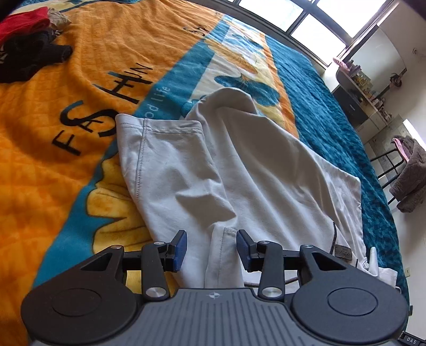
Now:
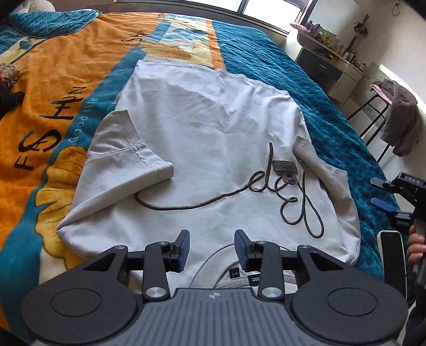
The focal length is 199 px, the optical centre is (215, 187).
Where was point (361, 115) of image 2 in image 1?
[376, 164]
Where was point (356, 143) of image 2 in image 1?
[382, 201]
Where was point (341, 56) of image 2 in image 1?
[371, 102]
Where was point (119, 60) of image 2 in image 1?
[187, 51]
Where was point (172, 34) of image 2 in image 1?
[233, 39]
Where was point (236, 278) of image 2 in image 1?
hidden
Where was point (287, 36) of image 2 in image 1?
[326, 69]
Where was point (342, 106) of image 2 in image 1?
hidden
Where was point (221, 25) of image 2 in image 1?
[273, 42]
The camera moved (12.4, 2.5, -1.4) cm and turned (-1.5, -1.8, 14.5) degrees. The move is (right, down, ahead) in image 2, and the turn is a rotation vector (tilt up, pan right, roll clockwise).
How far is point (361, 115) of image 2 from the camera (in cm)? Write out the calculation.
Same point in image 1: (376, 164)
Lens distortion: too large to triangulate
Estimated depth ≈ 165.8 cm
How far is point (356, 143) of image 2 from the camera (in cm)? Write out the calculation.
Same point in image 1: (382, 201)
Lens distortion: too large to triangulate
Estimated depth ≈ 43.0 cm
